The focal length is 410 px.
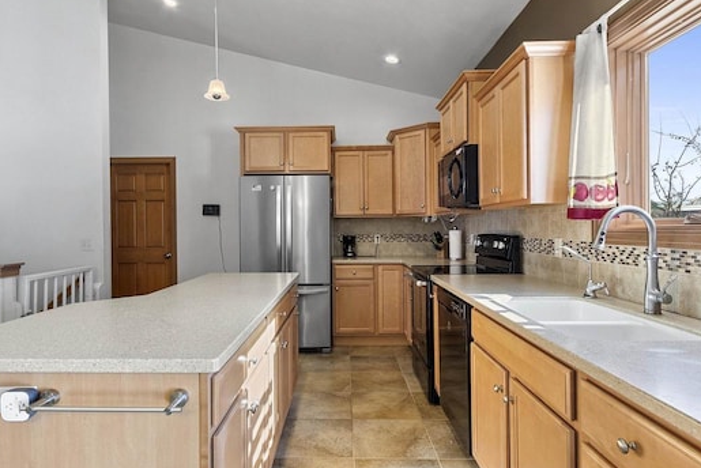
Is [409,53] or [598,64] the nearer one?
[598,64]

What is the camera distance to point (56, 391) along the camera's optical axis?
1.05 m

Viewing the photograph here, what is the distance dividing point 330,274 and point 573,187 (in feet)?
8.69

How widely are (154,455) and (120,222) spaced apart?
179 inches

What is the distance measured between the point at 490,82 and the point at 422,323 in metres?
1.76

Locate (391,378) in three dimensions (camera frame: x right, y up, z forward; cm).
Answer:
(33, -119, 342)

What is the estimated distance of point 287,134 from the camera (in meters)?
4.19

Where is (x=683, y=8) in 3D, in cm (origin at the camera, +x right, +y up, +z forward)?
(125, 85, 159)

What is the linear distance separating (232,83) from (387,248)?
2.68 meters

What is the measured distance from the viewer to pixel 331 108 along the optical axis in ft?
15.9

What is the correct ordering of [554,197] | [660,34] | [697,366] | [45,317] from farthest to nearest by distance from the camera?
[554,197], [660,34], [45,317], [697,366]

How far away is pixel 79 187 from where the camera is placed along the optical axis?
345cm

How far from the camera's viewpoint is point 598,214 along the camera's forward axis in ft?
6.24

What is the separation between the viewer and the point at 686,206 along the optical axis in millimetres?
1689

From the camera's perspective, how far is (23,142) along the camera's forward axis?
341 centimetres

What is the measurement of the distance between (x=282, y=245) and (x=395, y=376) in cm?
163

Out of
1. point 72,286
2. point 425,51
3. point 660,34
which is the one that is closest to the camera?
point 660,34

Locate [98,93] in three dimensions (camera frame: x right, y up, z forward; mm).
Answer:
(-2156, 1205, 3435)

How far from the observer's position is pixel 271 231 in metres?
4.10

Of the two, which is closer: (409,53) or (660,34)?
(660,34)

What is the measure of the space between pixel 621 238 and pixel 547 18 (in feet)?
4.77

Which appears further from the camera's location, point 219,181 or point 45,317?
point 219,181

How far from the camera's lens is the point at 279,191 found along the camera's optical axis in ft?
13.4
